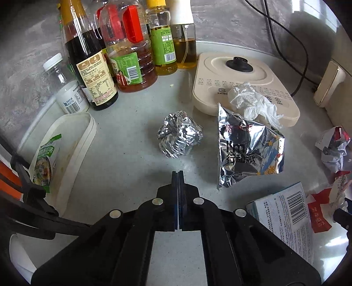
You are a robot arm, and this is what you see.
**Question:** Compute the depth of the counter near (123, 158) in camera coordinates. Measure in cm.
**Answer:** Seen from the camera, the counter near (123, 158) lies at a depth of 15.2 cm.

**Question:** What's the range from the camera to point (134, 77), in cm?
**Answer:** The depth of point (134, 77) is 20.9 cm.

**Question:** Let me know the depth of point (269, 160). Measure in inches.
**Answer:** From where the picture was taken, point (269, 160) is about 3.9 in away.

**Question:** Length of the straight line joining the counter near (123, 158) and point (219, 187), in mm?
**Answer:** Point (219, 187) lies at a distance from the counter near (123, 158) of about 110 mm.

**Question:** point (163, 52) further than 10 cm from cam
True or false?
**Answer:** true

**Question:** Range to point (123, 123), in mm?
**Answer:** The camera sees point (123, 123) at a depth of 187 mm.

